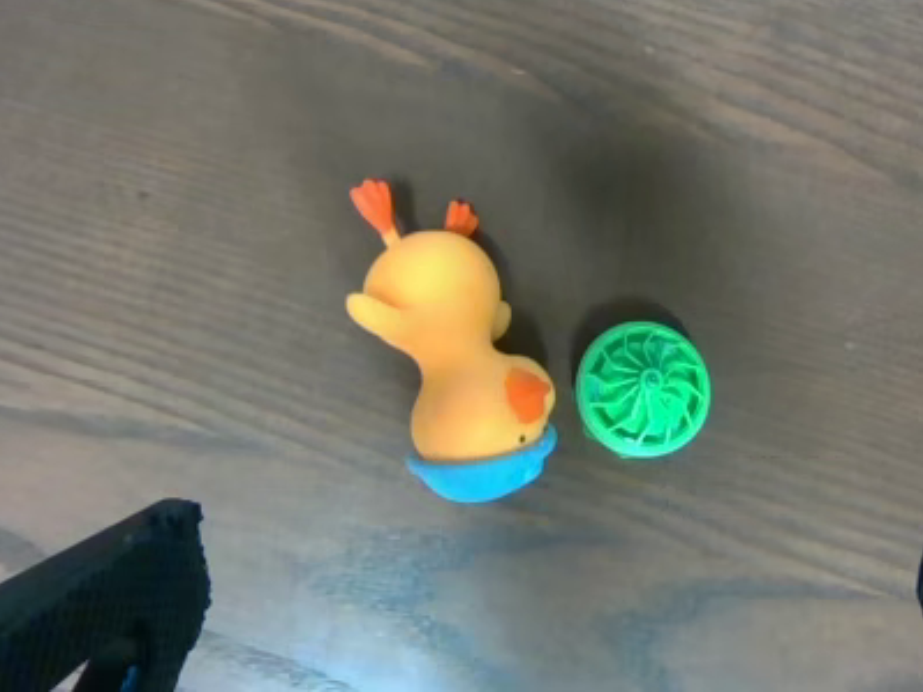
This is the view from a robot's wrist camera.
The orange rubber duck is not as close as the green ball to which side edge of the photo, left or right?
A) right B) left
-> A
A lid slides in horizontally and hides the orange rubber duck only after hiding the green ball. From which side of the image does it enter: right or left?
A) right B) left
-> A
